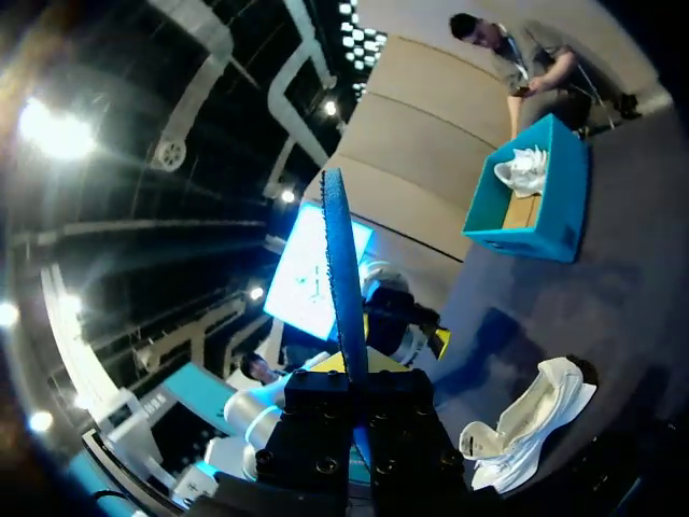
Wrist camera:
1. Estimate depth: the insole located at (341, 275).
The insole located at (341, 275) sits about 7 centimetres away.
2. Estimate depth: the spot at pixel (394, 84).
The spot at pixel (394, 84) sits about 185 centimetres away.
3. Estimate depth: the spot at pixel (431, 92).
The spot at pixel (431, 92) sits about 180 centimetres away.
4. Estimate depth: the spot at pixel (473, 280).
The spot at pixel (473, 280) sits about 75 centimetres away.
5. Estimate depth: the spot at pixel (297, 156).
The spot at pixel (297, 156) sits about 483 centimetres away.
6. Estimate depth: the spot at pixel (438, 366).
The spot at pixel (438, 366) sits about 73 centimetres away.
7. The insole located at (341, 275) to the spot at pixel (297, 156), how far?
Approximately 562 centimetres.
